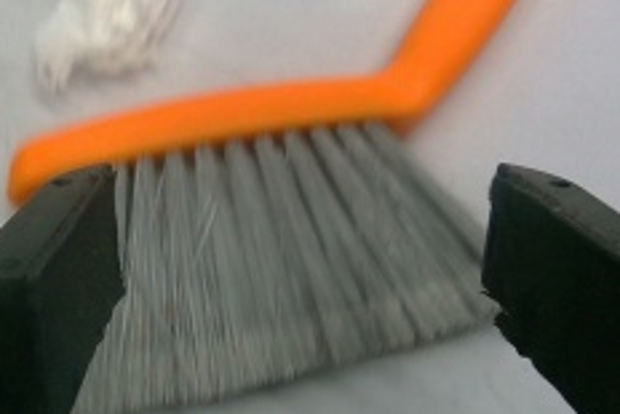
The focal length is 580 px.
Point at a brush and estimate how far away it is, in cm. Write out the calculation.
Position in the image: (300, 244)
Endpoints: (269, 85), (396, 347)
Size in the image = sqrt((396 - 269)**2 + (347 - 85)**2) = 291 px
Physical size ~ 7.7 cm
Distance = focal length * physical size / size in the image = 580 * 7.7 / 291 = 15.3 cm
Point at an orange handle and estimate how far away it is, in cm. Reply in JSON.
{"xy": [391, 97], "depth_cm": 16.7}
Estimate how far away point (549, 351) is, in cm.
8.2
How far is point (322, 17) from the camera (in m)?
0.201
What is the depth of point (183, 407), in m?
0.142
